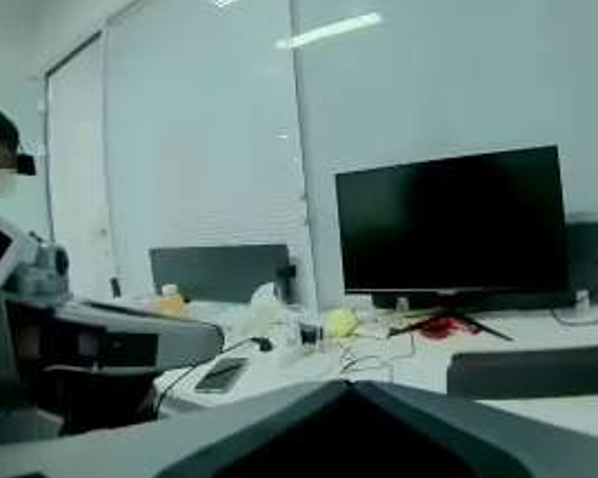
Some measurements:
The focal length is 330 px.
The depth of the surface at <81, 1> exceeds that of the surface at <596, 301> by 120.4 centimeters.
The desk mat seen at <556, 372> has a depth from the camera of 47.9 centimeters.
From the surface at <81, 1> to the desk mat seen at <556, 372> it is 322.7 centimeters.
